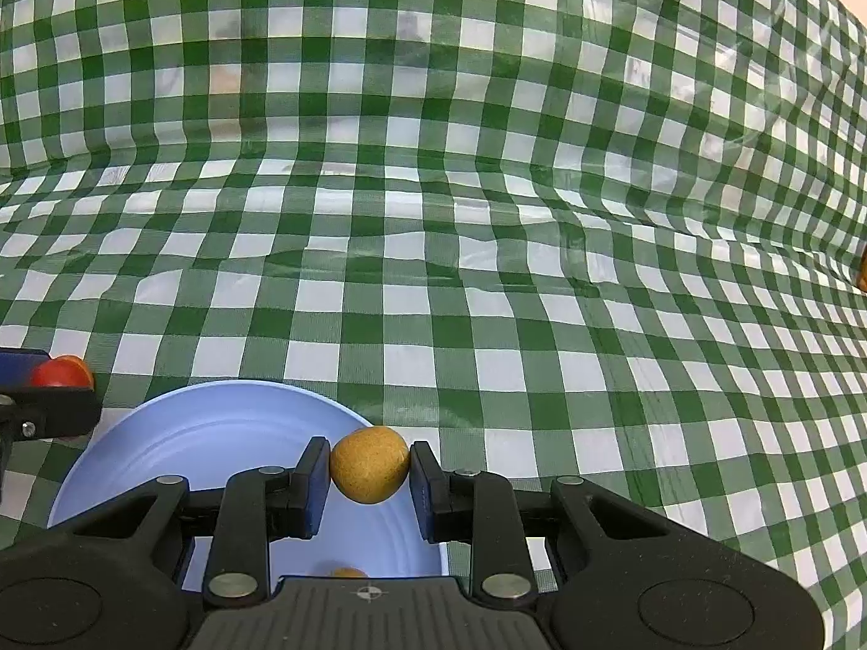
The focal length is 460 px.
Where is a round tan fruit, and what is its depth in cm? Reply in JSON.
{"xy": [370, 464], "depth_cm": 13.0}
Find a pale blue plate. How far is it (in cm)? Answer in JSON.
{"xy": [139, 460], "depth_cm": 23.1}
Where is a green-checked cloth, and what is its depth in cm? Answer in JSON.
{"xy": [437, 274], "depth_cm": 35.4}
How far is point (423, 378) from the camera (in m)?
0.293
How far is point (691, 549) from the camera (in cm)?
5.7
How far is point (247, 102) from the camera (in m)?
0.417
